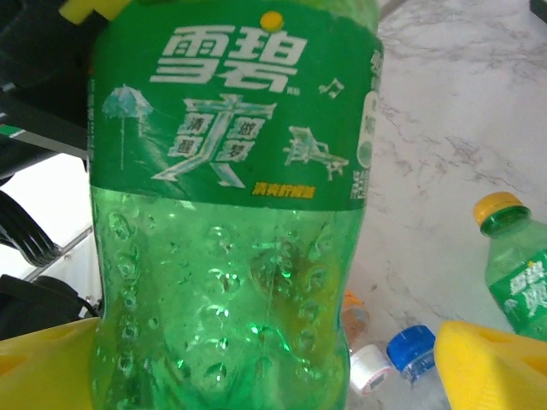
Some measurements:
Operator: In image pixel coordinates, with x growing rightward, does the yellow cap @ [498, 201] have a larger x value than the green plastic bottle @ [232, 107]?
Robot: Yes.
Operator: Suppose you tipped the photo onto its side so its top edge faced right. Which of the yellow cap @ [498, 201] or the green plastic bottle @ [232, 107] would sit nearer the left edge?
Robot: The yellow cap.
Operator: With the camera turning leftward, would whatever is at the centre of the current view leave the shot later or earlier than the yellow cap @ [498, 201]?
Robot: Later.
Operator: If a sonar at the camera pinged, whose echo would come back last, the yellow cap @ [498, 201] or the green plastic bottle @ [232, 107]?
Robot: The yellow cap.
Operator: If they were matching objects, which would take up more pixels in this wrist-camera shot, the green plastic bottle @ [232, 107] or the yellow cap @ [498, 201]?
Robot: The green plastic bottle.
